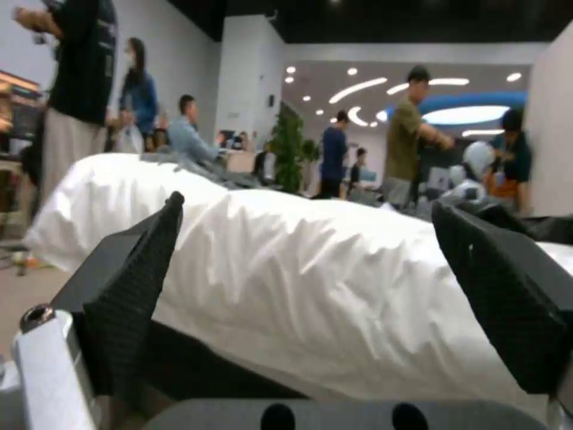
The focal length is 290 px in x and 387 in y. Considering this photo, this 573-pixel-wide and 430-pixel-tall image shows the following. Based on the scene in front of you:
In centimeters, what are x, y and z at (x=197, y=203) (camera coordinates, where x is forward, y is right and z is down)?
(53.1, -16.6, -1.5)

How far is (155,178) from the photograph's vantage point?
57.9cm

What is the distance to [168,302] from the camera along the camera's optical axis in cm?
52.9

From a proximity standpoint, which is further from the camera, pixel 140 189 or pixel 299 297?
pixel 140 189

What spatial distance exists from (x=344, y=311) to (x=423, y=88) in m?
2.310

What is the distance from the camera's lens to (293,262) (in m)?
0.444

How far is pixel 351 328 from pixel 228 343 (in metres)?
0.219

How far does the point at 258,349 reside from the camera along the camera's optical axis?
0.474 metres

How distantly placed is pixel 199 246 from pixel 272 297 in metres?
0.152

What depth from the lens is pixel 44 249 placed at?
1.900 feet

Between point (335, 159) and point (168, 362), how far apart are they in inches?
119.14

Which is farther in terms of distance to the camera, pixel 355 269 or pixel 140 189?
pixel 140 189

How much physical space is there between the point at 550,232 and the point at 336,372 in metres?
0.616

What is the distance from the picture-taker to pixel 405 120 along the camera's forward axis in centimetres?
216.9

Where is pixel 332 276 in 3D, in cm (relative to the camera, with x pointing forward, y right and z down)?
(42.2, 6.5, 6.7)

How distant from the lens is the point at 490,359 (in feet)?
1.080

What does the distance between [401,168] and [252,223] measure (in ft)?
6.545

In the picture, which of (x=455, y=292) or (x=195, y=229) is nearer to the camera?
(x=455, y=292)

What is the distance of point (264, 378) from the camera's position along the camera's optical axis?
1.713 feet

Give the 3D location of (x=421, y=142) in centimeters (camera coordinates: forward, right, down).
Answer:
(219.8, 102.2, -41.6)

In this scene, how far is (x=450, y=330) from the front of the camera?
1.149 feet
